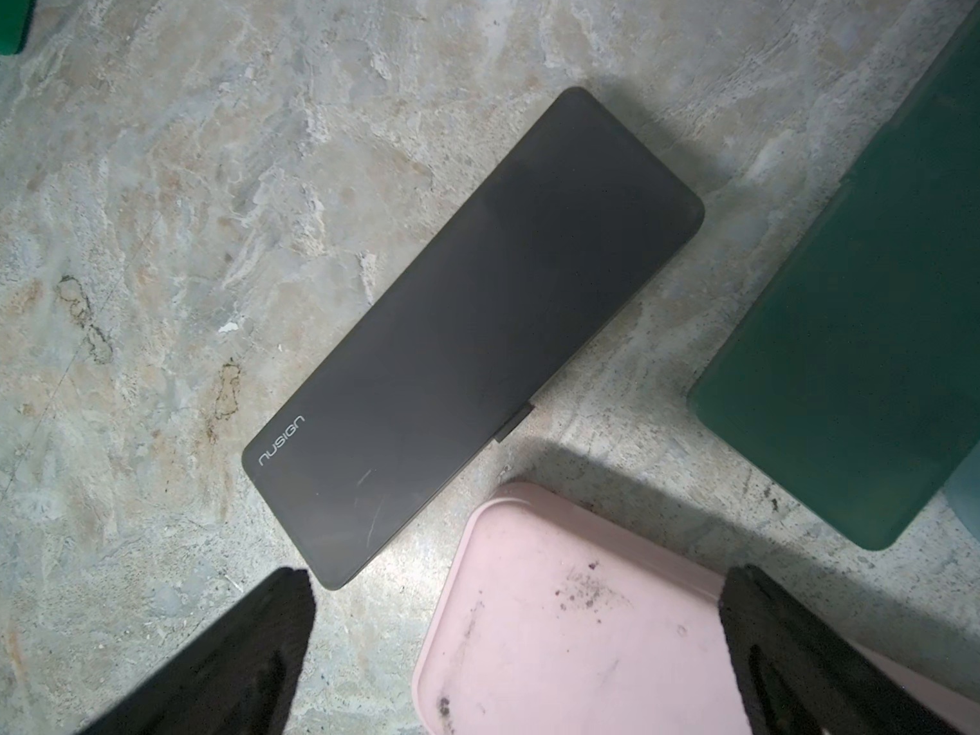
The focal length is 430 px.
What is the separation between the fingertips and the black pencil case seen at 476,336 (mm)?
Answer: 89 millimeters.
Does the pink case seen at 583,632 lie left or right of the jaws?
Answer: Right.
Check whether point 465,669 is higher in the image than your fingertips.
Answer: No.
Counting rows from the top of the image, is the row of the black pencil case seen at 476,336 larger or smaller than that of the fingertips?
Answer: Smaller.
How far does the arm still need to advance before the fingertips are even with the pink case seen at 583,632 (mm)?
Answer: 27 millimeters.
